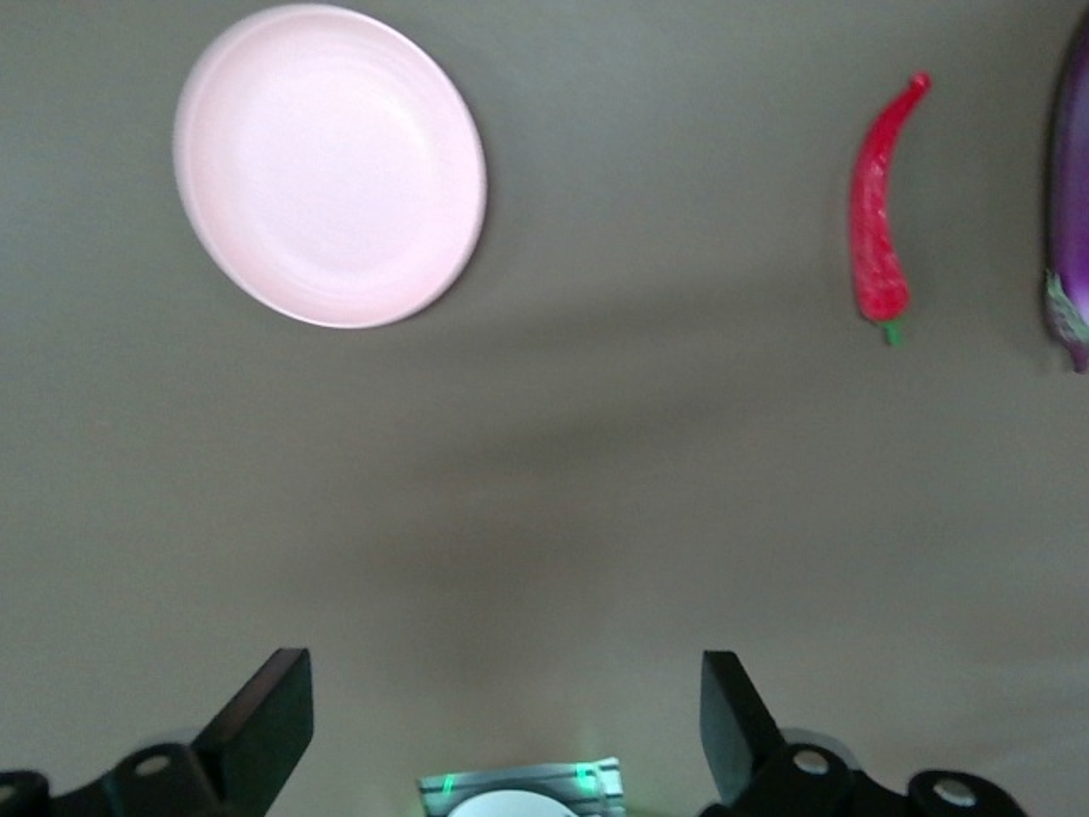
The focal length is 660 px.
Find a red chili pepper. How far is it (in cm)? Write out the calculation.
Location: (882, 293)
Edges: (873, 320), (894, 98)
Apparent span = sqrt((894 - 873)^2 + (320 - 98)^2) = 223 px
Actual span: about 14.4 cm
Depth = focal length * actual span / apparent span = 660 * 14.4 / 223 = 42.6 cm
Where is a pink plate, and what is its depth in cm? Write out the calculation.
Location: (330, 157)
Edges: (225, 271), (433, 62)
Apparent span = sqrt((433 - 225)^2 + (271 - 62)^2) = 295 px
Actual span: about 19.7 cm
Depth = focal length * actual span / apparent span = 660 * 19.7 / 295 = 44.1 cm
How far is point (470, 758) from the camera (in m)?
0.616
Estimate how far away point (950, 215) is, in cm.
45.5
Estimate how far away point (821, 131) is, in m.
0.438
